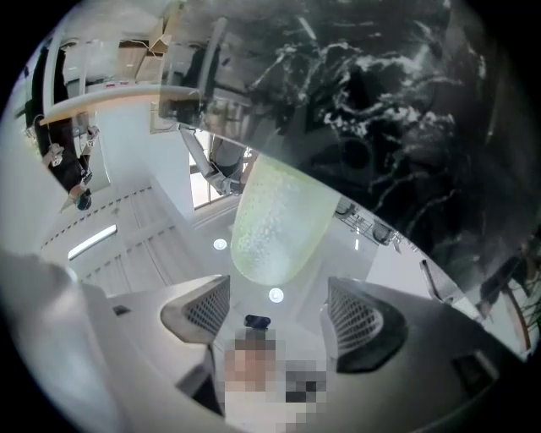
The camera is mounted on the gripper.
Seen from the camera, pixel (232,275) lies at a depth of 231.1 cm.
